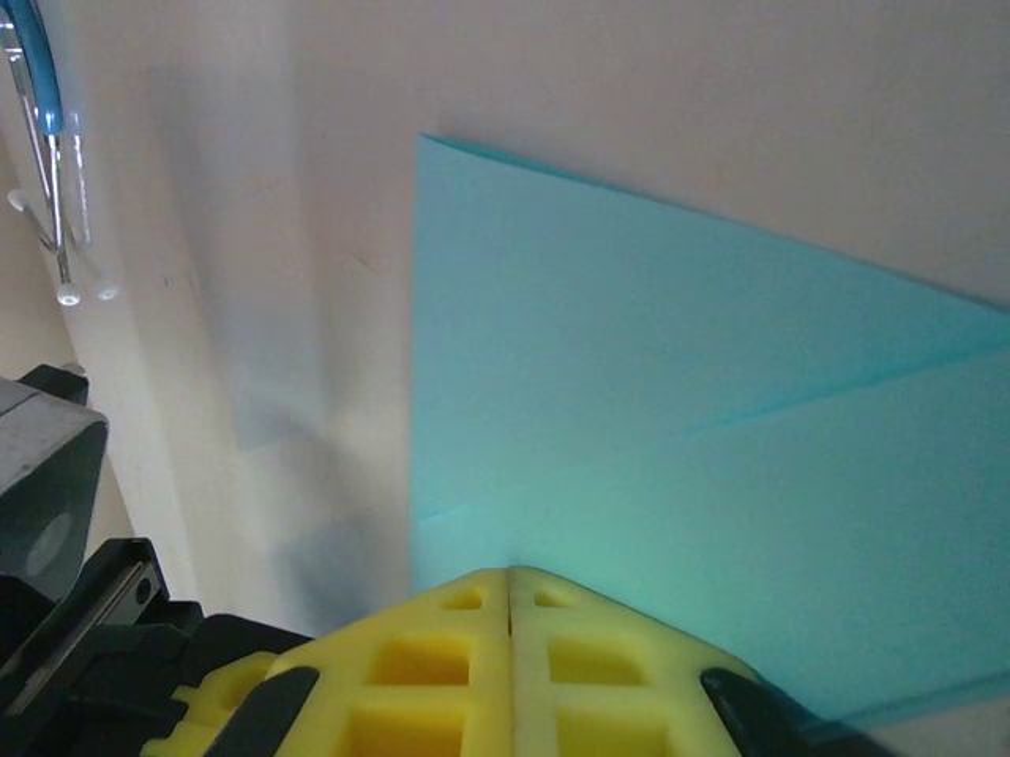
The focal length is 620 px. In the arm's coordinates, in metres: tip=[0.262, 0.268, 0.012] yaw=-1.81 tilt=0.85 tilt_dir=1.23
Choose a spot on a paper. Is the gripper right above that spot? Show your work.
Paper: at (720, 421)
Where the gripper would land: (524, 591)
Error right in the image ~ 0.027 m
Error up in the image ~ 0.040 m
Image right, in the arm's axes = (cos(yaw), sin(yaw)) = (cos(-1.81), sin(-1.81)) = (-0.237, -0.972)
Image up, in the arm's axes = (-sin(yaw), cos(yaw)) = (0.972, -0.237)
Move = error right * image right + error up * image up = 0.027 * (-0.237, -0.972) + 0.040 * (0.972, -0.237) = (0.032, -0.036) m
New position = tip + move = (0.262, 0.268) + (0.032, -0.036) = (0.294, 0.232) m
Length of the move = sqrt(0.032**2 + (-0.036)**2) = 0.048 m
Lined up (within 0.02 m)? 0.048 >= 0.02, so no
